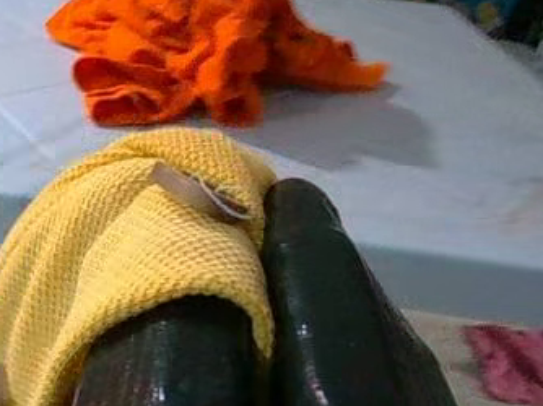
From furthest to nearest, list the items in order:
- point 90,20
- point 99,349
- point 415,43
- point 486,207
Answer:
point 415,43 > point 90,20 > point 486,207 > point 99,349

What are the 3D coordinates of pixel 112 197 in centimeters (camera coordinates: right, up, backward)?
(-1.9, 0.1, -7.8)

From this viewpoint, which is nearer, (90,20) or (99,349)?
(99,349)

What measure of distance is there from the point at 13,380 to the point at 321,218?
4.5 centimetres

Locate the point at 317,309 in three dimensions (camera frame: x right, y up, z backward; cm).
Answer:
(0.4, -1.0, -6.4)

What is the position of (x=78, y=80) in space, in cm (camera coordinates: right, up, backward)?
(-14.2, 9.0, -47.2)

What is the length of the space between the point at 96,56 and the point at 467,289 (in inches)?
11.61

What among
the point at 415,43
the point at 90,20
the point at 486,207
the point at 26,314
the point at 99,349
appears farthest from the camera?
the point at 415,43

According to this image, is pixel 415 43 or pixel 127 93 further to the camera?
pixel 415 43

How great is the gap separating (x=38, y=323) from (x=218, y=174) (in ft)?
0.097

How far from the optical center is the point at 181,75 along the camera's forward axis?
0.465 m

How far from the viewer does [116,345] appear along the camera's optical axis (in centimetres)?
6.0

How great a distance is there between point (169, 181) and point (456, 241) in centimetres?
32.9

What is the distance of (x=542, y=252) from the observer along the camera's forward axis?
0.391 meters

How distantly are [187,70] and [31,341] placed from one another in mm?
399

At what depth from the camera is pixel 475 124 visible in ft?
1.859

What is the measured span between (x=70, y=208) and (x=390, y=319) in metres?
0.040

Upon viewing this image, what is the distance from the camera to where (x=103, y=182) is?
0.079 metres

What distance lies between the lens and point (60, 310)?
0.079 metres

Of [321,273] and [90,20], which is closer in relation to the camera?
[321,273]

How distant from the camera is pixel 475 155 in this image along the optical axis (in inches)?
19.89

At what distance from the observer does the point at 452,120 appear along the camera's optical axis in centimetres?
56.5

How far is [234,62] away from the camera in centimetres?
44.9
